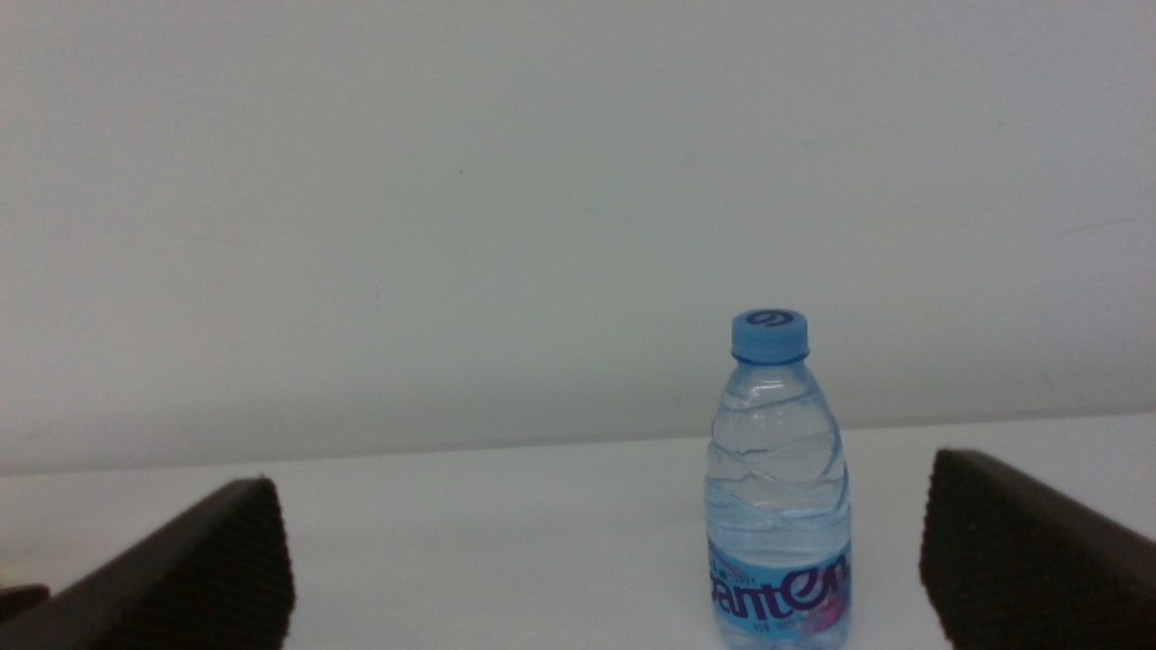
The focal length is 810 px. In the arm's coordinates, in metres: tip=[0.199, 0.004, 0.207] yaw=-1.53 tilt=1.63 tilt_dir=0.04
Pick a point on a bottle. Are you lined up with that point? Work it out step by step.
Bottle: pixel (777, 470)
Going straight down, the gripper lands: below the picture
Error right in the picture ≈ 0.069 m
Error up in the picture ≈ 0.207 m
Picture right, in the arm's axes = (cos(yaw), sin(yaw)) = (cos(-1.53), sin(-1.53)) = (0.041, -0.999)
Picture up, in the arm's axes = (-sin(yaw), cos(yaw)) = (0.999, 0.041)
Move = error right × picture right + error up × picture up = 0.069 × (0.041, -0.999) + 0.207 × (0.999, 0.041) = (0.210, -0.060) m
Goal = tip + move = (0.199, 0.004) + (0.210, -0.060) = (0.409, -0.056) m
Length of the move = √(0.210² + (-0.060)²) = 0.218 m
Lined up (within 0.02 m)? 0.218 ≥ 0.02, so no
